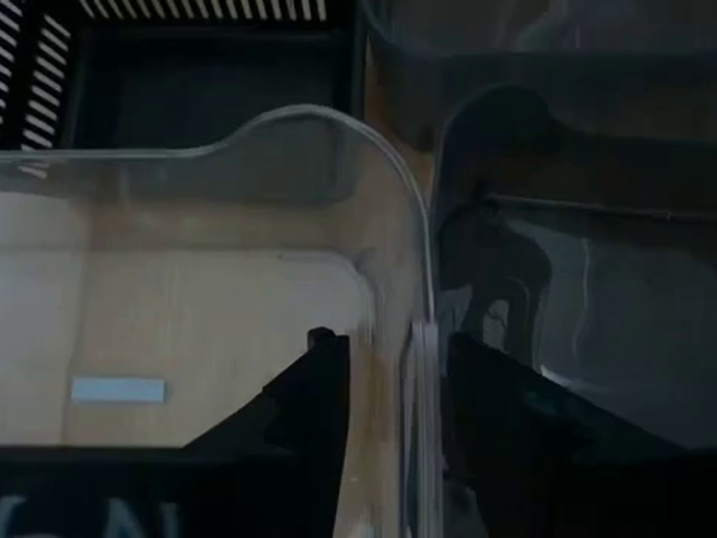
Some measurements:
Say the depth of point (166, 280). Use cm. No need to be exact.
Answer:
approx. 22 cm
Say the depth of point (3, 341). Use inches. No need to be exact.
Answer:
approx. 9 in
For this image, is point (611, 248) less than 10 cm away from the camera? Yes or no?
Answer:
no
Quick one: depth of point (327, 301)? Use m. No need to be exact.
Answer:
approx. 0.22 m
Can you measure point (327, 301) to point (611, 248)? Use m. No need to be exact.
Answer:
approx. 0.13 m
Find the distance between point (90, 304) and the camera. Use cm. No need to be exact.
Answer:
approx. 22 cm
